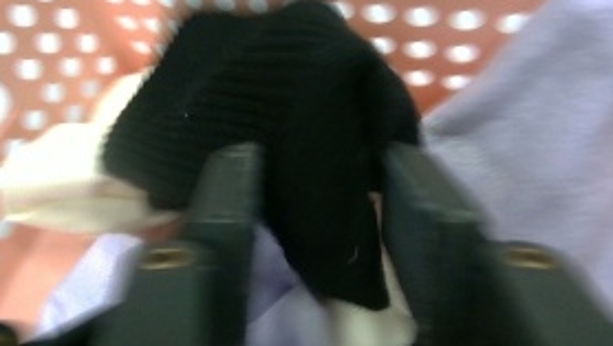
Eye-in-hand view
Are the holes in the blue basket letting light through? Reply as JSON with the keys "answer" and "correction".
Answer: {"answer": "yes, the holes look bright", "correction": "the basket is orange-pink, not blue"}
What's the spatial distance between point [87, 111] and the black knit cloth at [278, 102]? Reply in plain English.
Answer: The estimated distance from the black knit cloth at [278, 102] to point [87, 111] is 148 millimeters.
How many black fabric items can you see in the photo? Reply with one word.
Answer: One
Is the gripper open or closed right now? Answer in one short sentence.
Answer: The gripper is open.
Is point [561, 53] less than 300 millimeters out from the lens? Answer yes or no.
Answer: Yes
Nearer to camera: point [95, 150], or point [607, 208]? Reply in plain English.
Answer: Of point [95, 150] and point [607, 208], the one in front from the camera's view is point [607, 208].
